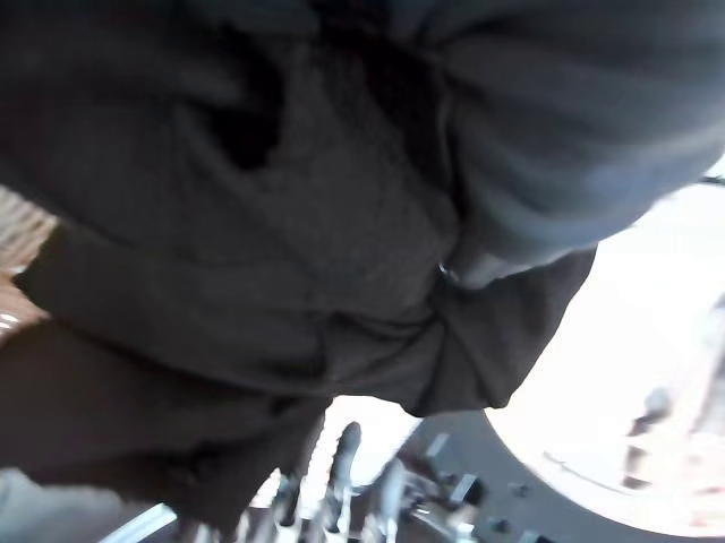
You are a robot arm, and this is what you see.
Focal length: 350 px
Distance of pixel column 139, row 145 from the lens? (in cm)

Approximately 6.3 centimeters.

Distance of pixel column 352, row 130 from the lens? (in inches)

Approximately 2.6 inches.

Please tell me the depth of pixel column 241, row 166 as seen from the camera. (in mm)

Approximately 63 millimeters.

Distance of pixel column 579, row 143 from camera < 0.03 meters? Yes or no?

No.

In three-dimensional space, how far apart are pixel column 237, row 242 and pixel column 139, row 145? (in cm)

Approximately 2.3 centimeters.

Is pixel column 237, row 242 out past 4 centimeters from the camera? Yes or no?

Yes.

